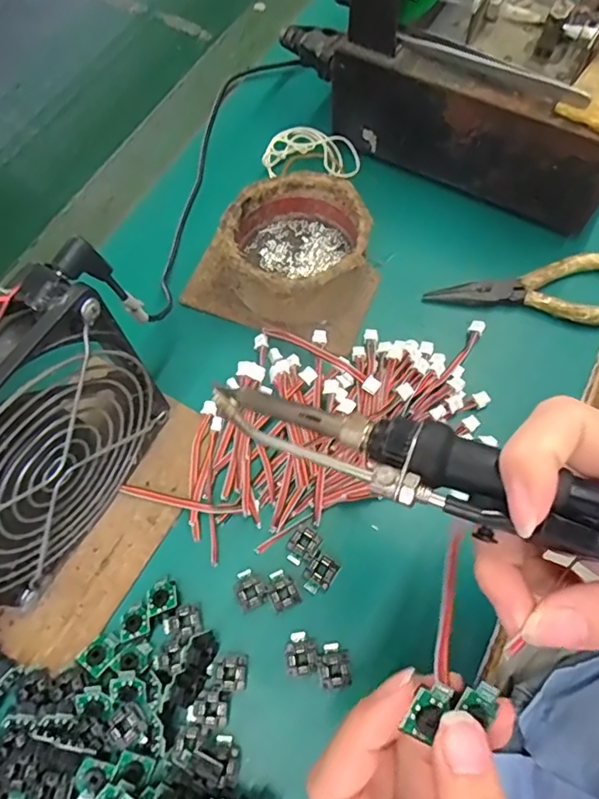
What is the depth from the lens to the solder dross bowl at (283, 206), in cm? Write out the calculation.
Edge pixels: (218, 226), (372, 225)
Physical span across the line of sight: about 9.1 cm
Span in pixels = sqrt((372 - 218)^2 + (226 - 225)^2) = 154 px
Focal length: about 530 px
Distance = focal length * physical span / span in pixels = 530 * 9.1 / 154 = 31.3 cm
